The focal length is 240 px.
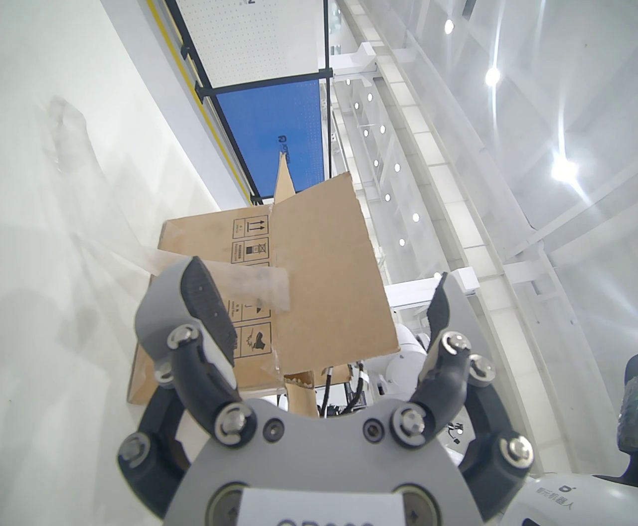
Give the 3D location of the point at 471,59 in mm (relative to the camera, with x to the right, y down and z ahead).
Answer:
(2818, -3969, 4317)

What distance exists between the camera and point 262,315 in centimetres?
26.3

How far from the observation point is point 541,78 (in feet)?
10.53

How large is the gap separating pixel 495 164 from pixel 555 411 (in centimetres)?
482.8

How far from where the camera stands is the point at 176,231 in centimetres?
32.8

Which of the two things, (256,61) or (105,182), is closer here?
(105,182)

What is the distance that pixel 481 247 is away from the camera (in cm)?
516.6

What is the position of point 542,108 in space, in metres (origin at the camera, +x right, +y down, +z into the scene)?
(3.334, -2.382, 3.369)

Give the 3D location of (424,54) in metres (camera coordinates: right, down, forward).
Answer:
(2.334, -5.000, 5.404)

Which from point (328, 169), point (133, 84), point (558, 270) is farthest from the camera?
point (558, 270)

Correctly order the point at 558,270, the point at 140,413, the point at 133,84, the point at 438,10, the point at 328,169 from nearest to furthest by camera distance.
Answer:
the point at 140,413
the point at 133,84
the point at 328,169
the point at 558,270
the point at 438,10

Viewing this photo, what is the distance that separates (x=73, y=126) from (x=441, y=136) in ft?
23.24

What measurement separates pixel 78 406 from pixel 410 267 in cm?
701.0

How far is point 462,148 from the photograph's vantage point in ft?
17.59

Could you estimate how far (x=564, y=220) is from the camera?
352.1 centimetres

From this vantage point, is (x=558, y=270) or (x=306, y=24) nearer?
(x=306, y=24)

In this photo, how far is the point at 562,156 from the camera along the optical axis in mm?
3307

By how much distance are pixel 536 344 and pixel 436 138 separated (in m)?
5.08

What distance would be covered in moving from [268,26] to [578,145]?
166.18 inches

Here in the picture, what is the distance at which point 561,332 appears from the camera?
3881 millimetres

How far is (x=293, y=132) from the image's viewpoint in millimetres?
2495

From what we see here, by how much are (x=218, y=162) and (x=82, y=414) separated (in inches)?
97.97

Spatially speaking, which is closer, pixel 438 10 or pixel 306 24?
pixel 306 24
